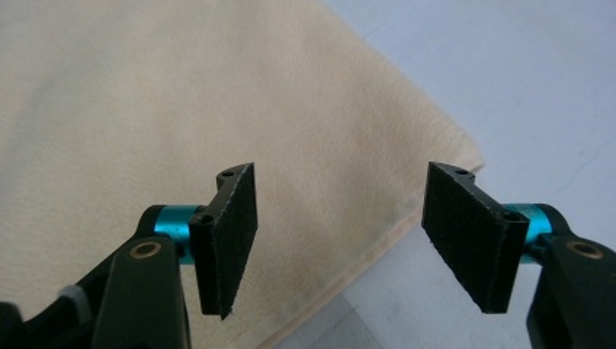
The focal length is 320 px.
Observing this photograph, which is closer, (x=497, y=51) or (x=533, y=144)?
(x=533, y=144)

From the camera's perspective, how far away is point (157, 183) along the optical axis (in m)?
0.153

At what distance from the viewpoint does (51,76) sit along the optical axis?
0.600 feet

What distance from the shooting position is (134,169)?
6.18 inches

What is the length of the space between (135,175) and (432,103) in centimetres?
15.6

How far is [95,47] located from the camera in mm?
192

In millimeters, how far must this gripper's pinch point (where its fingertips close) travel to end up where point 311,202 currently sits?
38

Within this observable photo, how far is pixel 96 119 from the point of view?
0.170 m

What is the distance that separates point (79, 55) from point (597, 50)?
12.26 inches

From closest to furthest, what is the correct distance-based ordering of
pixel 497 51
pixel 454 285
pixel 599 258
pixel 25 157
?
1. pixel 599 258
2. pixel 454 285
3. pixel 25 157
4. pixel 497 51

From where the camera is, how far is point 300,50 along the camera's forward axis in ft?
0.618

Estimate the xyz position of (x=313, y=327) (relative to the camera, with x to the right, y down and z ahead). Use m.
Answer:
(0.002, 0.062, 0.128)

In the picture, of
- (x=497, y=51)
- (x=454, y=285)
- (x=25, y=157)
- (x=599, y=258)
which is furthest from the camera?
(x=497, y=51)

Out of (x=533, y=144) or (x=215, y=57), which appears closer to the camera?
(x=533, y=144)

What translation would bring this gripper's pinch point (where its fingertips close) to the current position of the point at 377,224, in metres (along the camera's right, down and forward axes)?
(0.023, 0.017, 0.032)

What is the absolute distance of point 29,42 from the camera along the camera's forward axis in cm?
19.4

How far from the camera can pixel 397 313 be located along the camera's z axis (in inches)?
5.11

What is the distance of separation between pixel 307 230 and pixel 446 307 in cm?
6.7

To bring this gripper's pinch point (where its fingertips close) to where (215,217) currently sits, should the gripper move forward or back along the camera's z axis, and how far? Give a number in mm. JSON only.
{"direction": "back", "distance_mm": 40}

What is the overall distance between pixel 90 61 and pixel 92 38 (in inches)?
0.77

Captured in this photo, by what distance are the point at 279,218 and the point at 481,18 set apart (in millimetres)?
180

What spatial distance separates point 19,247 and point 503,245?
0.614 feet

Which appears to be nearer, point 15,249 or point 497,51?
point 15,249

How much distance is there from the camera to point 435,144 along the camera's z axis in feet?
0.507

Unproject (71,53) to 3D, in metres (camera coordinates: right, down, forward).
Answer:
(-0.143, -0.073, 0.190)

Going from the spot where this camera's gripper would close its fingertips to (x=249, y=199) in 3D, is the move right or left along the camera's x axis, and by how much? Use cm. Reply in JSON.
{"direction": "left", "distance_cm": 2.7}

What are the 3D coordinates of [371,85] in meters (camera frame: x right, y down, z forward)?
(0.035, -0.049, 0.174)
